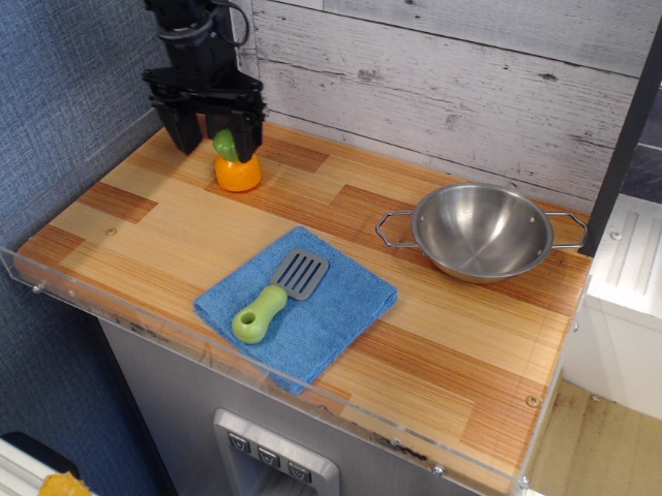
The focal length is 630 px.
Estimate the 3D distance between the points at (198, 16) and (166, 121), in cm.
9.9
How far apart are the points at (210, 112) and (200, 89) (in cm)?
2.6
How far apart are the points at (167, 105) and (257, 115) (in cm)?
7.4
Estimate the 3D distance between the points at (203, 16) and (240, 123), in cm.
7.8
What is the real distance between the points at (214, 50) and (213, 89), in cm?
2.8
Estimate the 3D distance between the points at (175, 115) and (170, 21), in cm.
8.5
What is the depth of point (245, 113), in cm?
46.3
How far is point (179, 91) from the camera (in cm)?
49.8
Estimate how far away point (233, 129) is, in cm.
47.5
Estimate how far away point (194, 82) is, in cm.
46.0
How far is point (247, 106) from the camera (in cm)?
46.4
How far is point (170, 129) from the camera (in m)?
0.502
